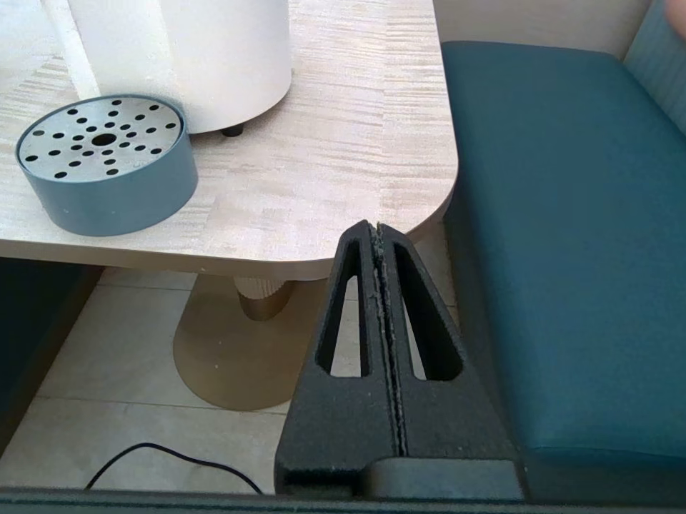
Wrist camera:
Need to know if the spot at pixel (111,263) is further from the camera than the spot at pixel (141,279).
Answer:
No.
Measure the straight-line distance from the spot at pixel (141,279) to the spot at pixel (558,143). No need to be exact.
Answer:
~42 inches.
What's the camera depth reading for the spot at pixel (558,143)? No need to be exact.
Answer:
~39 inches.
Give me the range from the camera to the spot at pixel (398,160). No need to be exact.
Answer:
~16 inches.
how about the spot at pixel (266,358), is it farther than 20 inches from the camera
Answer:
Yes.
